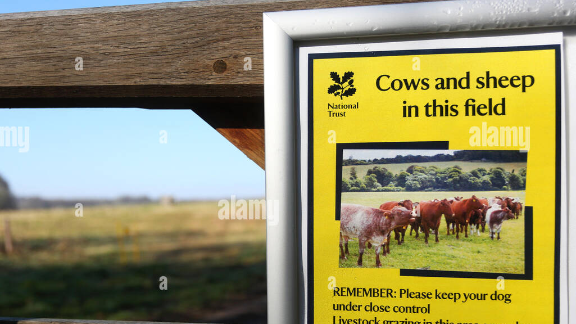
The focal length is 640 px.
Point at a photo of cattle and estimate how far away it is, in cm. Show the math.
Position in the image: (434, 209)
Edges: (340, 208), (523, 211)
Size in the image = sqrt((523 - 340)^2 + (211 - 208)^2) = 183 px
Real size: about 14.3 cm
Distance from the camera = focal length * real size / size in the image = 640 * 14.3 / 183 = 50.0 cm
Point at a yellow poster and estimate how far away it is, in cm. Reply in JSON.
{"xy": [435, 219], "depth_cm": 50.2}
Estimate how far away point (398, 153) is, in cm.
50.0
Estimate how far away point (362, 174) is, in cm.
50.8
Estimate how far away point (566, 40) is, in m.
0.483
